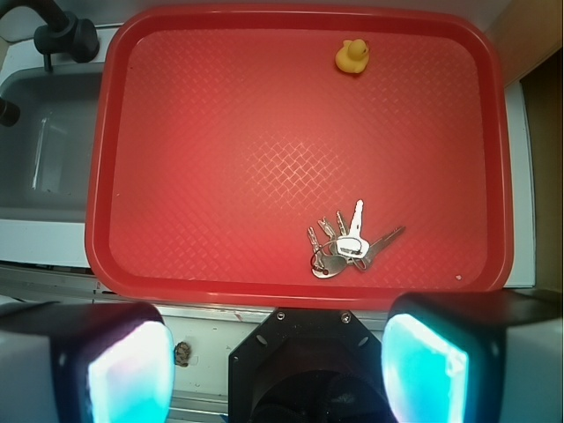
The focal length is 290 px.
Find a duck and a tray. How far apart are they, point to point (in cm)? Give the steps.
Duck: pixel (352, 57), depth ≈ 29.5 cm
Tray: pixel (219, 158), depth ≈ 29.9 cm
Difference in the image plane ≈ 17.4 cm
Depth difference = 29.9 − 29.5 = 0.4 cm
Total distance = √(difference in the image plane² + depth difference²) = √(17.4² + 0.4²) = 17.4 cm
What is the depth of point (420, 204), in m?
0.291
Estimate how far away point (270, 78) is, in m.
0.305
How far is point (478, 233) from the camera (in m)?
0.287
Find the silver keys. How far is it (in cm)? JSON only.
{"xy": [345, 243], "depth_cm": 28.7}
